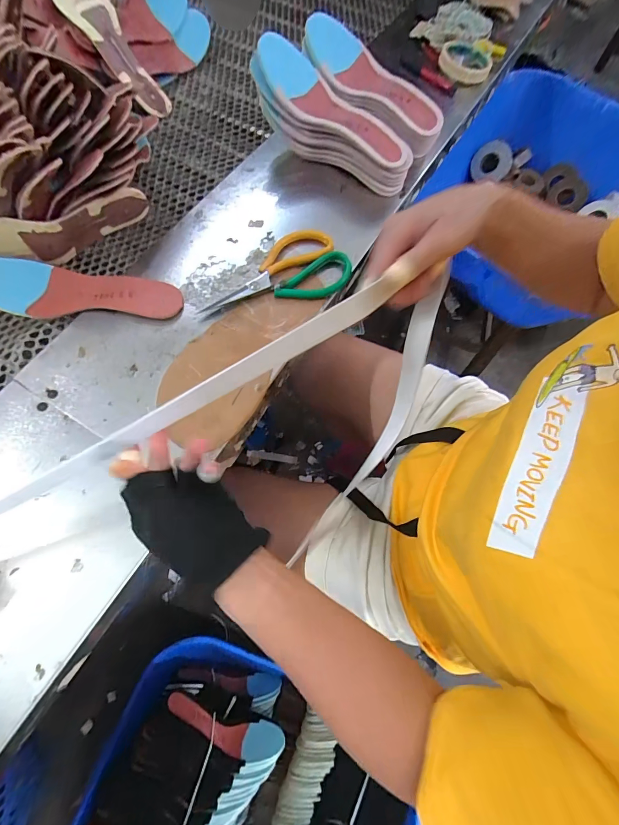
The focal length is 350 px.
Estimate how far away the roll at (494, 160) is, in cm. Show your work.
Endpoints: (470, 162), (513, 162)
Real span ≈ 10.0 cm
Span in pixels = 513 - 470 = 43 px
Depth = focal length * real span / span in pixels = 350 * 10.0 / 43 = 81.4 cm
